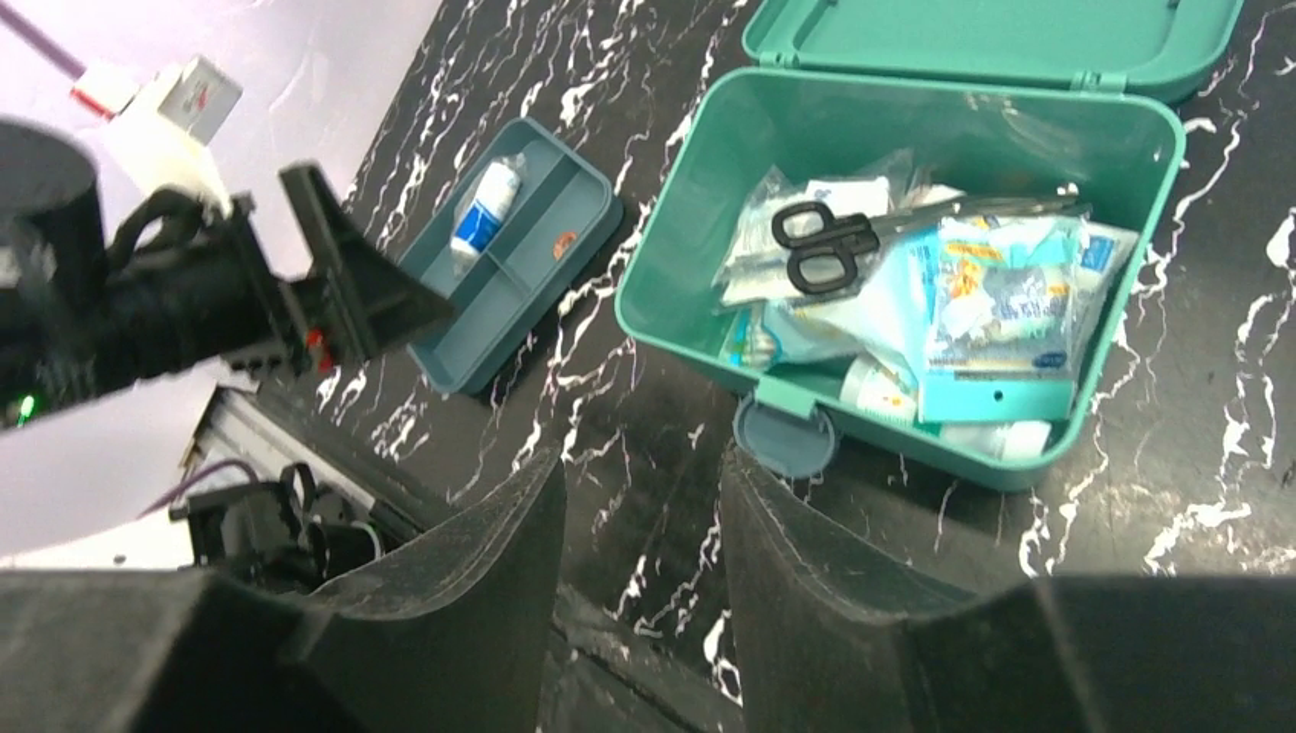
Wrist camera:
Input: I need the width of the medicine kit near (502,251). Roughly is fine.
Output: 220 mm
